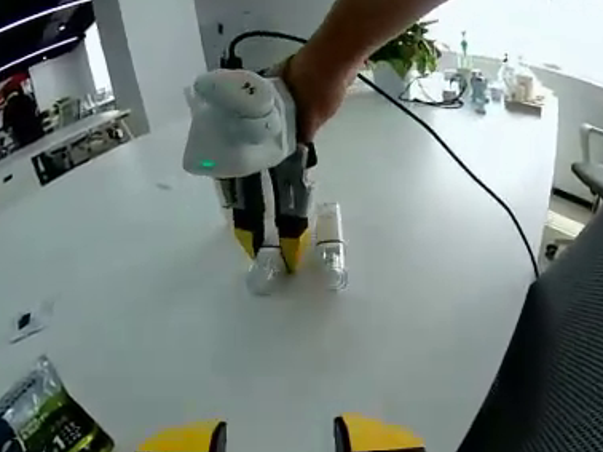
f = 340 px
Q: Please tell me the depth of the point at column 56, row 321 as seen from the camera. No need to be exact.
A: 30 cm
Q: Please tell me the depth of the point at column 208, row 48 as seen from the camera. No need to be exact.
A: 333 cm
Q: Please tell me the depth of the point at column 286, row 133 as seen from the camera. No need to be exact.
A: 24 cm
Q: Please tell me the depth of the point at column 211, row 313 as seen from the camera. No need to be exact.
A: 30 cm
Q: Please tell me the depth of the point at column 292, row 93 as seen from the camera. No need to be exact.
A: 26 cm
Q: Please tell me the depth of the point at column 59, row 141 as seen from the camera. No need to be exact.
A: 195 cm
